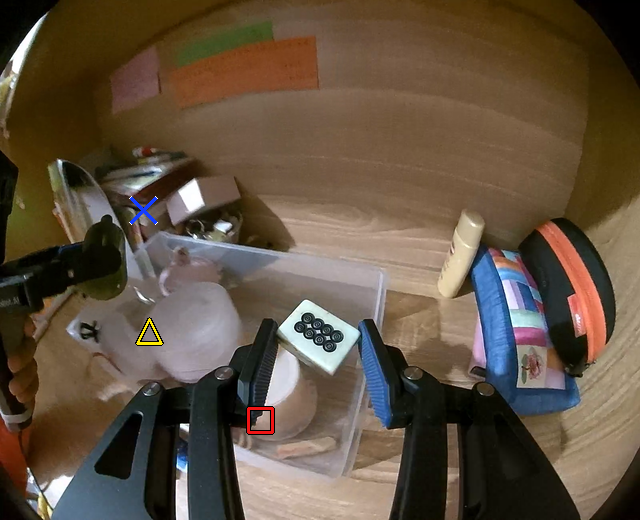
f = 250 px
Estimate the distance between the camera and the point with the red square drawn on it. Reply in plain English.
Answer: Close to 125mm.
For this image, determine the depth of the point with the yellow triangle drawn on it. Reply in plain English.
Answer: It's roughly 131mm from the lens.
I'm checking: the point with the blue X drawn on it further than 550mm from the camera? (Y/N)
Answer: N
